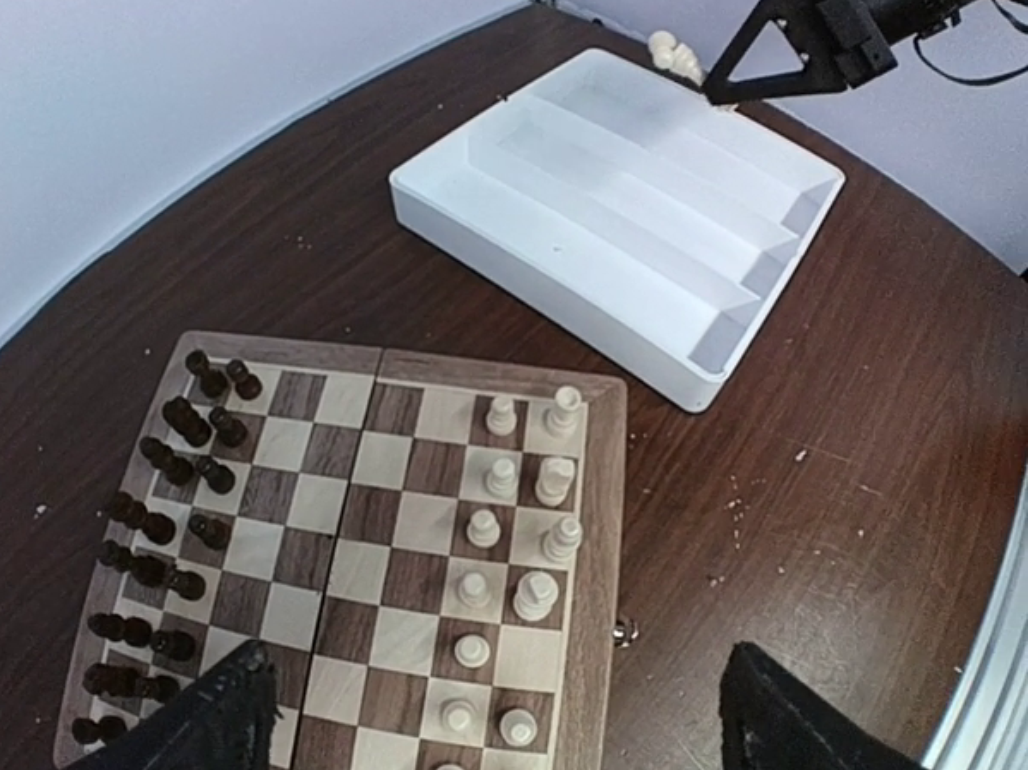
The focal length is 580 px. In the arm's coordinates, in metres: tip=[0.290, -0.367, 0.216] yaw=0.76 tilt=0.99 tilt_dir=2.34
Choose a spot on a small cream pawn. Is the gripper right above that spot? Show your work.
Small cream pawn: at (484, 532)
Going straight down, the gripper lands at: (500, 698)
Offset right in the image ~ -0.008 m
Offset up in the image ~ 0.077 m
Image right, in the arm's axes = (cos(yaw), sin(yaw)) = (cos(0.76), sin(0.76)) = (0.725, 0.689)
Image up, in the arm's axes = (-sin(yaw), cos(yaw)) = (-0.689, 0.725)
Move = offset right * image right + offset up * image up = -0.008 * (0.725, 0.689) + 0.077 * (-0.689, 0.725) = (-0.059, 0.050) m
Target = tip + move = (0.290, -0.367) + (-0.059, 0.050) = (0.231, -0.317) m
Length of the move = sqrt((-0.059)**2 + 0.050**2) = 0.077 m
Lined up (within 0.02 m)? 0.077 >= 0.02, so no
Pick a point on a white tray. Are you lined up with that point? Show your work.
White tray: at (572, 223)
Going straight down, the gripper lands at: (500, 698)
Offset right in the image ~ 0.052 m
Offset up in the image ~ 0.320 m
Image right, in the arm's axes = (cos(yaw), sin(yaw)) = (cos(0.76), sin(0.76)) = (0.725, 0.689)
Image up, in the arm's axes = (-sin(yaw), cos(yaw)) = (-0.689, 0.725)
Move = offset right * image right + offset up * image up = 0.052 * (0.725, 0.689) + 0.320 * (-0.689, 0.725) = (-0.183, 0.268) m
Target = tip + move = (0.290, -0.367) + (-0.183, 0.268) = (0.107, -0.099) m
Length of the move = sqrt((-0.183)**2 + 0.268**2) = 0.325 m
Lined up (within 0.02 m)? 0.325 >= 0.02, so no
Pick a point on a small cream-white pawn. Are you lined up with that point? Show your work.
Small cream-white pawn: at (560, 541)
Going straight down, the gripper lands at: (500, 698)
Offset right in the image ~ 0.028 m
Offset up in the image ~ 0.076 m
Image right, in the arm's axes = (cos(yaw), sin(yaw)) = (cos(0.76), sin(0.76)) = (0.725, 0.689)
Image up, in the arm's axes = (-sin(yaw), cos(yaw)) = (-0.689, 0.725)
Move = offset right * image right + offset up * image up = 0.028 * (0.725, 0.689) + 0.076 * (-0.689, 0.725) = (-0.032, 0.074) m
Target = tip + move = (0.290, -0.367) + (-0.032, 0.074) = (0.258, -0.293) m
Length of the move = sqrt((-0.032)**2 + 0.074**2) = 0.081 m
Lined up (within 0.02 m)? 0.081 >= 0.02, so no
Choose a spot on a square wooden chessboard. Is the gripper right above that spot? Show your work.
Square wooden chessboard: at (369, 450)
Going straight down, the gripper lands at: (500, 698)
Offset right in the image ~ -0.071 m
Offset up in the image ~ 0.127 m
Image right, in the arm's axes = (cos(yaw), sin(yaw)) = (cos(0.76), sin(0.76)) = (0.725, 0.689)
Image up, in the arm's axes = (-sin(yaw), cos(yaw)) = (-0.689, 0.725)
Move = offset right * image right + offset up * image up = -0.071 * (0.725, 0.689) + 0.127 * (-0.689, 0.725) = (-0.139, 0.043) m
Target = tip + move = (0.290, -0.367) + (-0.139, 0.043) = (0.151, -0.324) m
Length of the move = sqrt((-0.139)**2 + 0.043**2) = 0.145 m
Lined up (within 0.02 m)? 0.145 >= 0.02, so no
